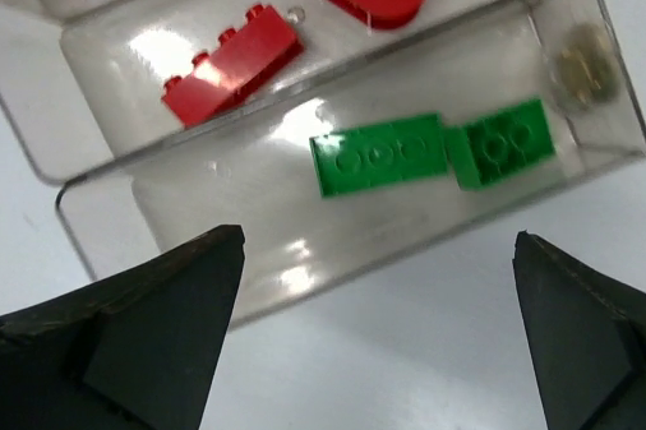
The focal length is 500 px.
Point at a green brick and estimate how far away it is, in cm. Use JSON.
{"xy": [400, 149], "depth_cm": 24.4}
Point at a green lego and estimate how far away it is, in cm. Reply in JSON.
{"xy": [502, 143], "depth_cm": 23.6}
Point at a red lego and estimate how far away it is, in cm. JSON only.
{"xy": [252, 52], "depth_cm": 21.5}
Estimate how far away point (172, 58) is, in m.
0.246
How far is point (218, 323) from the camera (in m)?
0.132
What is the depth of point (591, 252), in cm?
27.1
